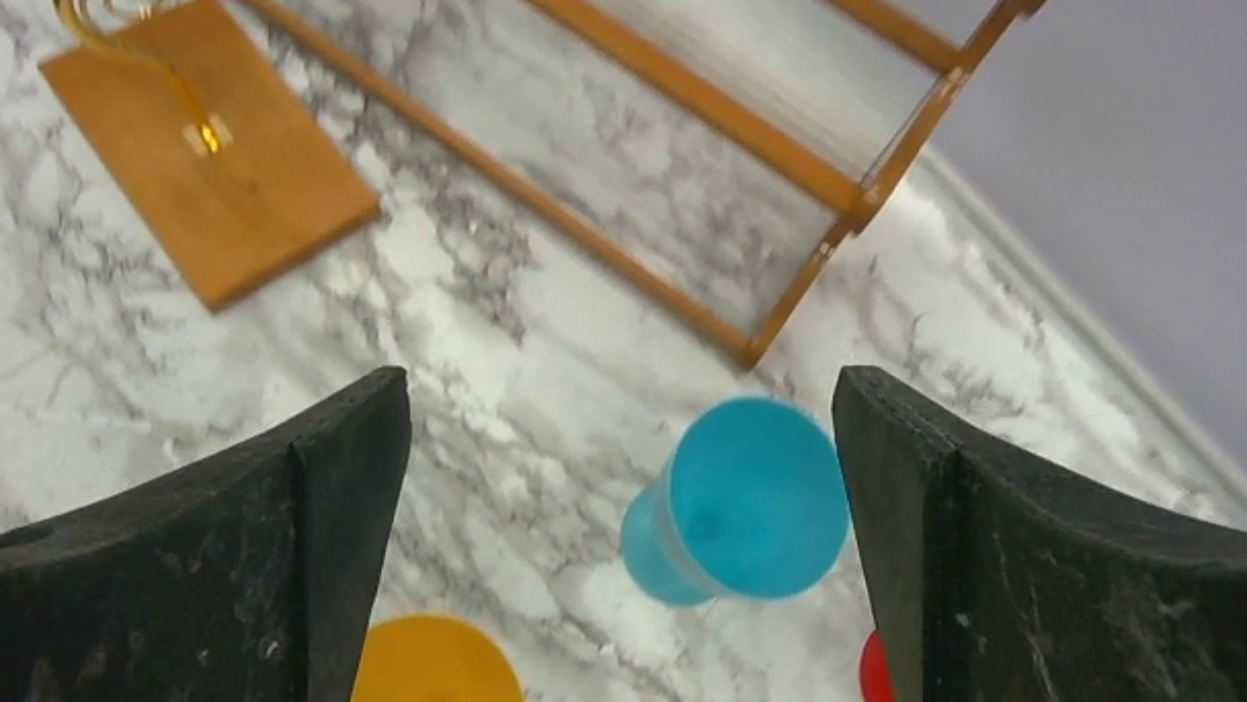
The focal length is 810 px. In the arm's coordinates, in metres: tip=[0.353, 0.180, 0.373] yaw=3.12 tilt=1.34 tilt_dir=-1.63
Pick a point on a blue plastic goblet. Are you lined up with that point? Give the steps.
Blue plastic goblet: pixel (755, 501)
Spot straight below the gripper: (529, 583)
Offset right in the image ~ 0.105 m
Offset up in the image ~ 0.029 m
Image right, in the arm's axes = (cos(yaw), sin(yaw)) = (cos(3.12), sin(3.12)) = (-1.000, 0.022)
Image up, in the arm's axes = (-sin(yaw), cos(yaw)) = (-0.022, -1.000)
Move = offset right * image right + offset up * image up = 0.105 * (-1.000, 0.022) + 0.029 * (-0.022, -1.000) = (-0.106, -0.027) m
Target = tip + move = (0.353, 0.180) + (-0.106, -0.027) = (0.247, 0.153) m
Length of the move = sqrt((-0.106)**2 + (-0.027)**2) = 0.109 m
Lined up (within 0.02 m)? 0.109 >= 0.02, so no
